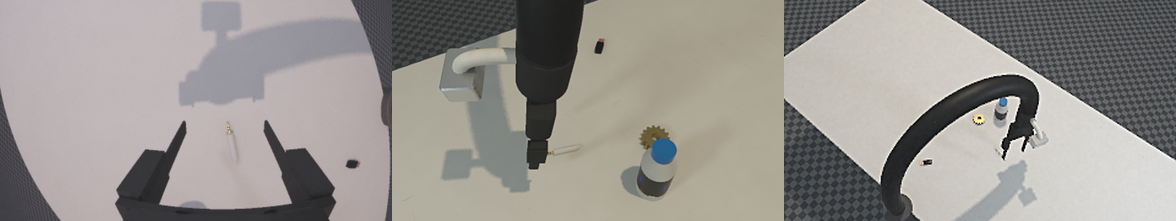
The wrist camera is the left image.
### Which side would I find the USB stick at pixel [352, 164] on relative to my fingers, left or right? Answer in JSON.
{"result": "right"}

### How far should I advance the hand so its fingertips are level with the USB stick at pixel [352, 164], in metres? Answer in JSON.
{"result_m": 0.072}

